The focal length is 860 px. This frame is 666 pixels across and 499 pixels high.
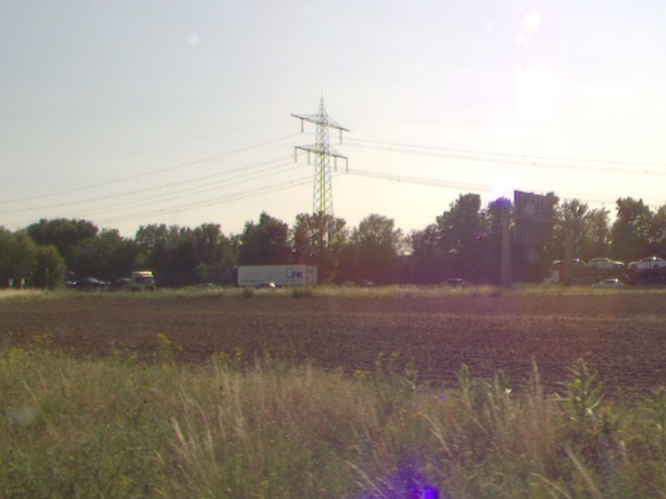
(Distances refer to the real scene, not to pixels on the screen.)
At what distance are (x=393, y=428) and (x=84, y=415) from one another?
3488 mm

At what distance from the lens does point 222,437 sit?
694 cm

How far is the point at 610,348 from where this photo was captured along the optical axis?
14.3m

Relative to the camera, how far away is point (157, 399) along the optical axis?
8.22 m

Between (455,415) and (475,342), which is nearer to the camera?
(455,415)

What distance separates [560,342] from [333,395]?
9.48 metres

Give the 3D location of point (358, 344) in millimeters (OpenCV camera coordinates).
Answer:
(516, 1718, 16162)

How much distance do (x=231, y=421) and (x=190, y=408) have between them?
49.0 inches

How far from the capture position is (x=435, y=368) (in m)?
12.4

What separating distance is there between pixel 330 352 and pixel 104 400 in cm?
674

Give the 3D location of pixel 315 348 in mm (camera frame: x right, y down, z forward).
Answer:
(-272, 1744, 15915)

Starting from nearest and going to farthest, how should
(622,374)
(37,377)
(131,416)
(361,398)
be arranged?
(361,398) < (131,416) < (37,377) < (622,374)

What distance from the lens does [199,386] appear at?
8626 mm

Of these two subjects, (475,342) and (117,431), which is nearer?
(117,431)

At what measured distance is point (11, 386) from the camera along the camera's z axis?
32.7 ft

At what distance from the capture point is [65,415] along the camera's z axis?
8.40 m

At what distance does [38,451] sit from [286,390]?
2.08 m

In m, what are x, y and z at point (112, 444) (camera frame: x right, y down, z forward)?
(-1.75, 1.52, 7.26)

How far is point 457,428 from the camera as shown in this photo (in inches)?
238

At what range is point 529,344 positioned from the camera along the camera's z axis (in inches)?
608

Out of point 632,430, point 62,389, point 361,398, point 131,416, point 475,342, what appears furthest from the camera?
point 475,342

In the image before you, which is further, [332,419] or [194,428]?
[194,428]

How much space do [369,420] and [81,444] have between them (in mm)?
2449
